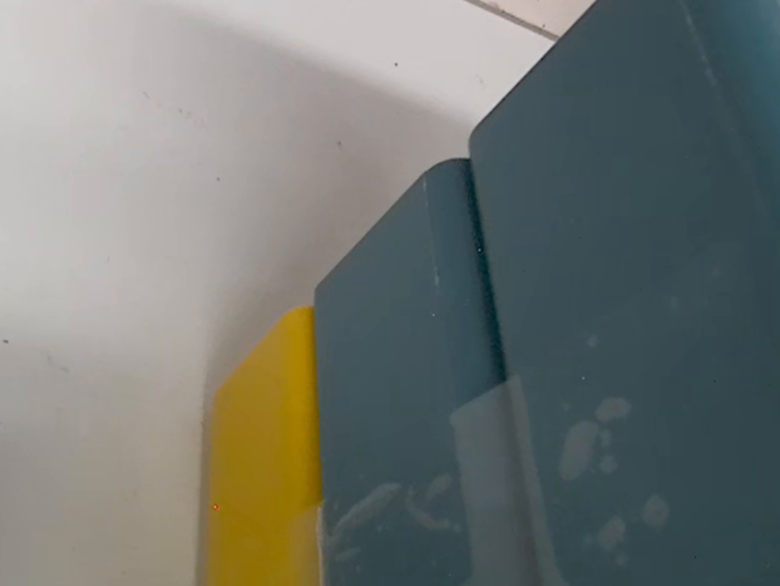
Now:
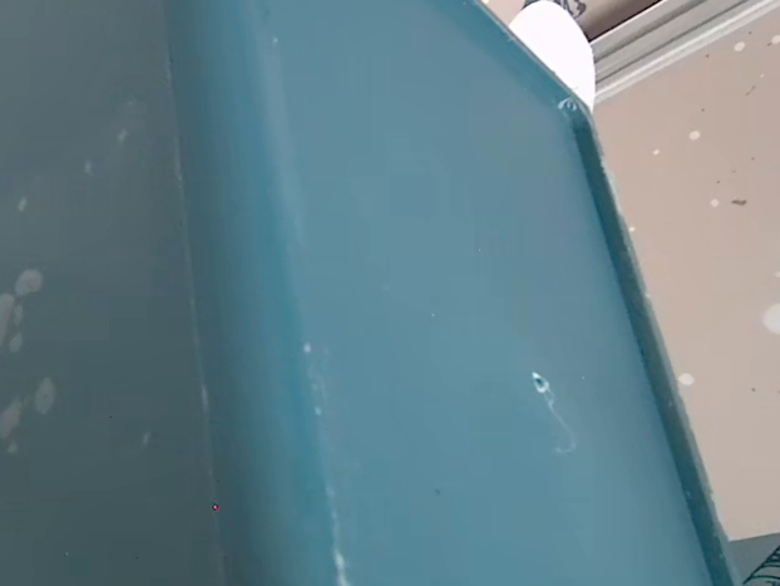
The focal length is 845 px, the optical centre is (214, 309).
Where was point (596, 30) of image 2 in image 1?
out of view
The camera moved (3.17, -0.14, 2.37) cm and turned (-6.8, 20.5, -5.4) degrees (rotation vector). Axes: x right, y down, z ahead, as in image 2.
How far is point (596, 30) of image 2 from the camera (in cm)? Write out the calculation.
Same point in image 1: out of view, so can't triangulate
Depth by eye ≈ 85.1 cm
